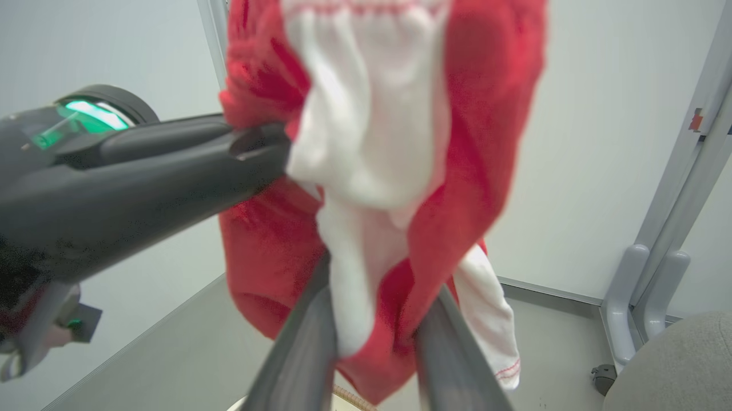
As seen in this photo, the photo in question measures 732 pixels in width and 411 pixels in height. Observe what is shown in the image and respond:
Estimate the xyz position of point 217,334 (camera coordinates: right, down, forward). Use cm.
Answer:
(-36.8, 32.2, 68.8)

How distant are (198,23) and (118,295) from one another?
604 mm

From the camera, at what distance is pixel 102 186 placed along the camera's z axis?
0.206 ft

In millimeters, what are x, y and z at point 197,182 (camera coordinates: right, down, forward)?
(-41, -5, 67)

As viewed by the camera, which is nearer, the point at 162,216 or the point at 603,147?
the point at 162,216

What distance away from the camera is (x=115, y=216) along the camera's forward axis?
0.210 ft

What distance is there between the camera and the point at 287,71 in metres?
0.07

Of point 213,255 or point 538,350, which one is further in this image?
point 213,255

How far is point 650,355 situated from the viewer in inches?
12.73

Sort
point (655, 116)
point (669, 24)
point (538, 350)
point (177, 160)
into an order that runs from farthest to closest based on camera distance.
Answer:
point (538, 350) > point (655, 116) > point (669, 24) > point (177, 160)

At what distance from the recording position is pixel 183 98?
0.60 m

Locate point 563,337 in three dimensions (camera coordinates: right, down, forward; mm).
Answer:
(444, 297, 615)

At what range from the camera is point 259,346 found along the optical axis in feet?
2.15

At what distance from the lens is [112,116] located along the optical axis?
0.11 m

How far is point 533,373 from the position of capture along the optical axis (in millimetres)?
548

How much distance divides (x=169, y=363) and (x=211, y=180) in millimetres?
786

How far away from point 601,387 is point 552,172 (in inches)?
16.42

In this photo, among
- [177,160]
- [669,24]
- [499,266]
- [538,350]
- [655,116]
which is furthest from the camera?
[499,266]

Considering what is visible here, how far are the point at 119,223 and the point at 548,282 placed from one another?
781 mm

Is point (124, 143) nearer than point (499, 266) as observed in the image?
Yes

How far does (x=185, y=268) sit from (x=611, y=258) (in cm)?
95.9

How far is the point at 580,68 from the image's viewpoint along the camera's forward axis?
463mm

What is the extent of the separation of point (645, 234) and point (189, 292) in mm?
1014
